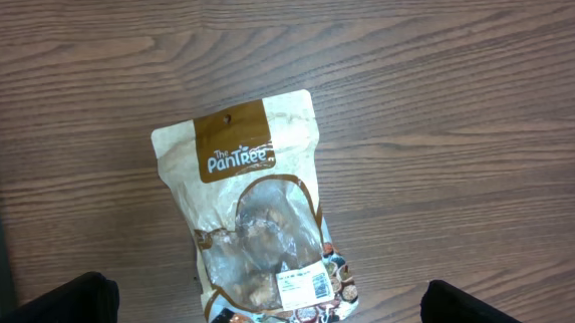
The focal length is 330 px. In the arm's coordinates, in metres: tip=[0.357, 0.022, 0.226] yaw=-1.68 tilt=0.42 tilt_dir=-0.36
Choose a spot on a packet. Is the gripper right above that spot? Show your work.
Packet: at (237, 168)
Spot straight below the gripper: (242, 203)
Gap right in the picture ≈ -0.005 m
Gap up in the picture ≈ 0.032 m
Picture right, in the arm's axes = (cos(yaw), sin(yaw)) = (cos(-1.68), sin(-1.68)) = (-0.109, -0.994)
Picture up, in the arm's axes = (-sin(yaw), cos(yaw)) = (0.994, -0.109)
Move = gap right × picture right + gap up × picture up = -0.005 × (-0.109, -0.994) + 0.032 × (0.994, -0.109) = (0.032, 0.001) m
Target = tip + move = (0.357, 0.022) + (0.032, 0.001) = (0.389, 0.023) m
Length of the move = √(0.032² + 0.001²) = 0.032 m
Lined up (within 0.02 m)? 0.032 ≥ 0.02, so no
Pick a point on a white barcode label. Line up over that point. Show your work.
White barcode label: at (305, 291)
Spot straight below the gripper: (242, 203)
Gap right in the picture ≈ 0.058 m
Gap up in the picture ≈ -0.082 m
Picture right, in the arm's axes = (cos(yaw), sin(yaw)) = (cos(-1.68), sin(-1.68)) = (-0.109, -0.994)
Picture up, in the arm's axes = (-sin(yaw), cos(yaw)) = (0.994, -0.109)
Move = gap right × picture right + gap up × picture up = 0.058 × (-0.109, -0.994) + (-0.082) × (0.994, -0.109) = (-0.088, -0.049) m
Target = tip + move = (0.357, 0.022) + (-0.088, -0.049) = (0.269, -0.027) m
Length of the move = √((-0.088)² + (-0.049)²) = 0.101 m
Lined up already (within 0.02 m)? 0.101 ≥ 0.02, so no
